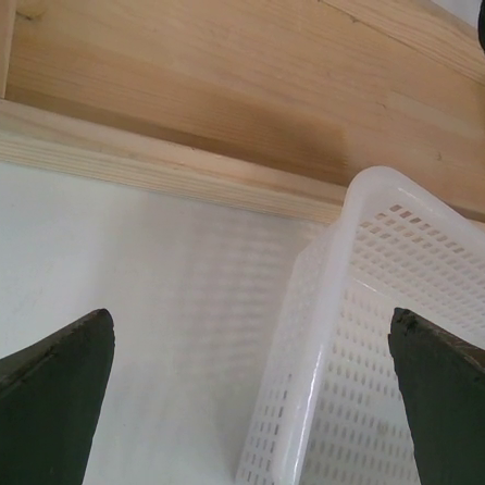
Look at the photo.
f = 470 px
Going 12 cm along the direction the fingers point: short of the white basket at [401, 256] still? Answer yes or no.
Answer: yes
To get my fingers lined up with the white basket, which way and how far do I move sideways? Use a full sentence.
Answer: Lining my fingers up with the white basket takes a sideways move of 12.0 cm to the right.
